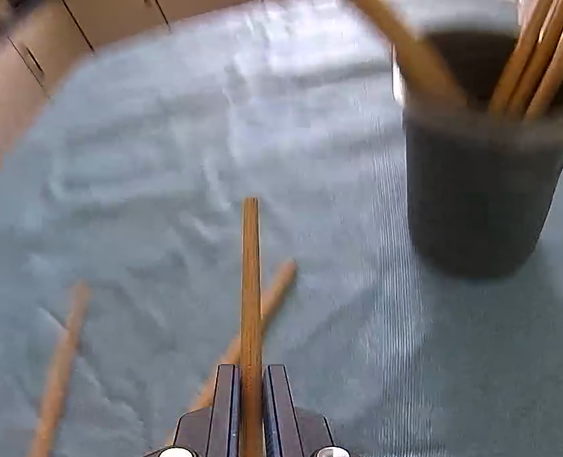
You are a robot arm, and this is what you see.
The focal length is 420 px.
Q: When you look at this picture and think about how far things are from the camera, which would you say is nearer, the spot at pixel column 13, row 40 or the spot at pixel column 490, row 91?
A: The spot at pixel column 490, row 91.
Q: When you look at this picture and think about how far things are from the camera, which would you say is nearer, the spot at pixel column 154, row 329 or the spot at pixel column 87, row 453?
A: The spot at pixel column 87, row 453.
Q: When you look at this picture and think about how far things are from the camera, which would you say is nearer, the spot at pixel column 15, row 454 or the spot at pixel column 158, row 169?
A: The spot at pixel column 15, row 454.
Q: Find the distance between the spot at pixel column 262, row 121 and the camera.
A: 31.1 cm.
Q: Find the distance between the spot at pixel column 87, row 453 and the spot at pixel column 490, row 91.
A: 26.9 cm.
